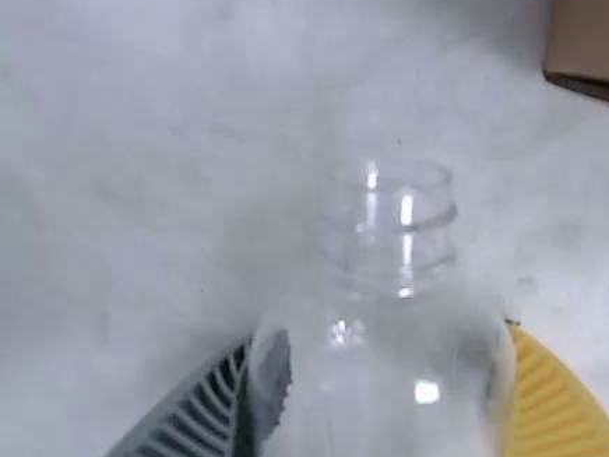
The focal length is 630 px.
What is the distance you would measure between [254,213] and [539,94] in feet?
0.183

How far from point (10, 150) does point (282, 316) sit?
2.37 inches

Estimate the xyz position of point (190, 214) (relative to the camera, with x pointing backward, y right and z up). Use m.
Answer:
(-0.121, -0.021, 0.003)

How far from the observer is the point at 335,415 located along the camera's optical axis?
12.4cm

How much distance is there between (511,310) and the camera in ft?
0.394

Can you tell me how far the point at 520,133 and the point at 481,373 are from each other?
0.165 ft

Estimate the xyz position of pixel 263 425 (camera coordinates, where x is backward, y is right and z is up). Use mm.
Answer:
(-127, -8, -40)

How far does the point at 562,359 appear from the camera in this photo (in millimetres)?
121

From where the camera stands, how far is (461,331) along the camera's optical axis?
13.3cm

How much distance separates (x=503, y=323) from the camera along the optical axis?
12.1cm

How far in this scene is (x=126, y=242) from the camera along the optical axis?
12.4 cm

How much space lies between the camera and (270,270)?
12.3 centimetres

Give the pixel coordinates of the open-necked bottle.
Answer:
(386, 431)

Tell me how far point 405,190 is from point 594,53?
45 mm

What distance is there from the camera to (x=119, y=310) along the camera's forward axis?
12.8 cm
